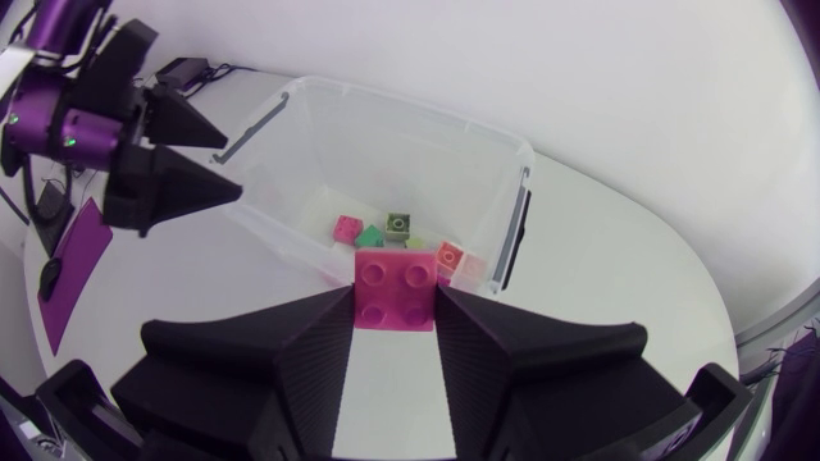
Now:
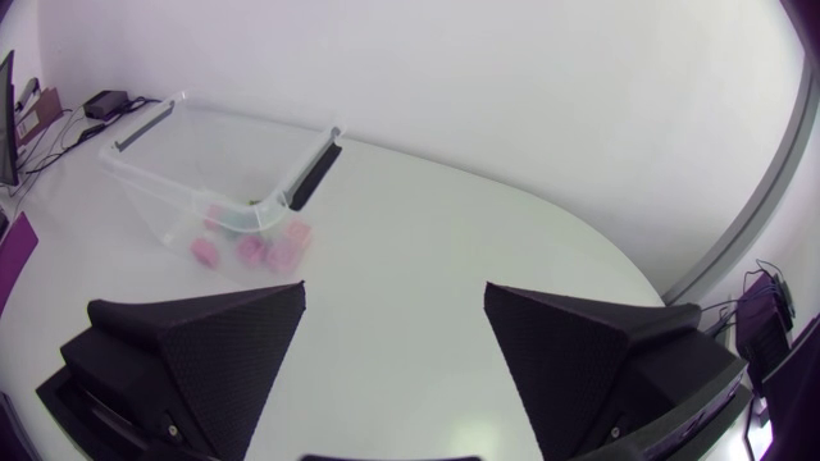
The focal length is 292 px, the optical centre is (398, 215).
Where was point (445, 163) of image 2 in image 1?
[580, 170]
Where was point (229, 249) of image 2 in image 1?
hidden
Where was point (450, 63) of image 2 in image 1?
[605, 70]
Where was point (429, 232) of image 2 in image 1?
[571, 258]
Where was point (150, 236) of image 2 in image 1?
[260, 243]
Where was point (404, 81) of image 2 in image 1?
[554, 79]
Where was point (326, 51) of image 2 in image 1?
[464, 32]
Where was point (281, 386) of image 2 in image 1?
[423, 422]
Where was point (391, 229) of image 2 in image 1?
[537, 253]
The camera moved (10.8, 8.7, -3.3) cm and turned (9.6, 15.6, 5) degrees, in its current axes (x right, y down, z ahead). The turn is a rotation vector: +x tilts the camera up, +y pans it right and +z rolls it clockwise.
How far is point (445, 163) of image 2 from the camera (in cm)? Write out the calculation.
Match in image 1: (580, 170)
Lens distortion: too large to triangulate
Depth ≈ 61.0 cm
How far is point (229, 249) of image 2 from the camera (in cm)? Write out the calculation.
Match in image 1: hidden, so can't triangulate
Depth ≈ 36.1 cm
